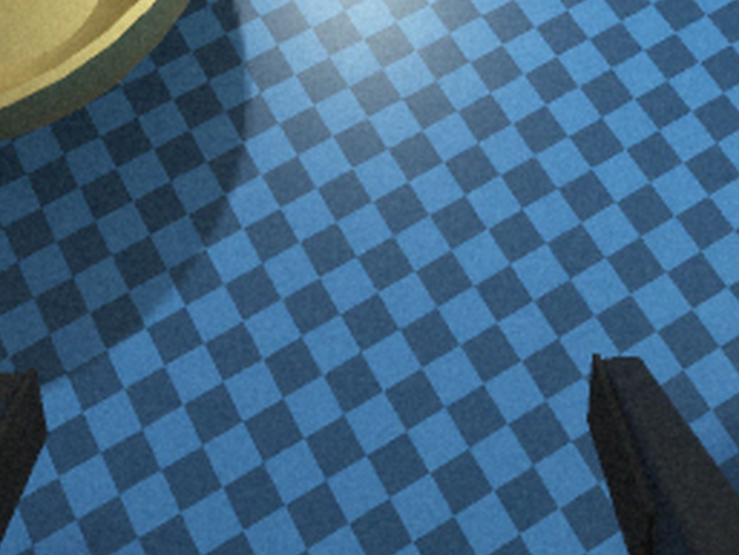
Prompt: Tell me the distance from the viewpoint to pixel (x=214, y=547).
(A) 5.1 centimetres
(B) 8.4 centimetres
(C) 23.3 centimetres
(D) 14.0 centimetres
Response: C

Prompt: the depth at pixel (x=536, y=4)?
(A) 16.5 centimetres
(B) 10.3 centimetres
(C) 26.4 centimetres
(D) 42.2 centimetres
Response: C

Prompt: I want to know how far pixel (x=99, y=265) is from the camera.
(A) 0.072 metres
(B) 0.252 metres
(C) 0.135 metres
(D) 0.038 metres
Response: B

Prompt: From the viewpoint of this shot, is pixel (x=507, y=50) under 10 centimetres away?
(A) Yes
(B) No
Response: B

